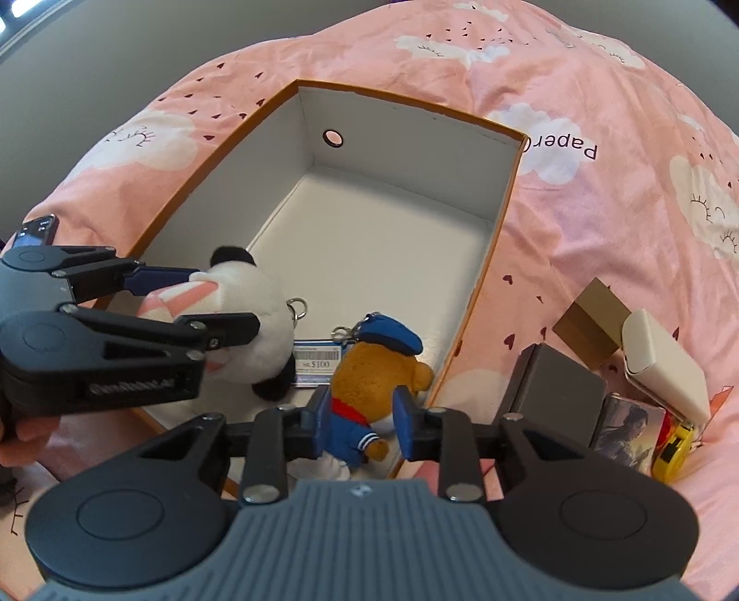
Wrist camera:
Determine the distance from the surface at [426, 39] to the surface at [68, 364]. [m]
about 0.732 metres

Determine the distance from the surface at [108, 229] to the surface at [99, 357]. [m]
about 0.220 metres

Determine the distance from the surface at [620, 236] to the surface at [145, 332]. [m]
about 0.394 metres

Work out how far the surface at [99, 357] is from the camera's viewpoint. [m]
about 0.091 metres

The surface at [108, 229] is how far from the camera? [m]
about 0.239 metres

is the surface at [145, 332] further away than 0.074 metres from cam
yes

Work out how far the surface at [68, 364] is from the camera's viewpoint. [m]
about 0.081 metres

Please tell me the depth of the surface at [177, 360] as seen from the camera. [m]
about 0.114 metres

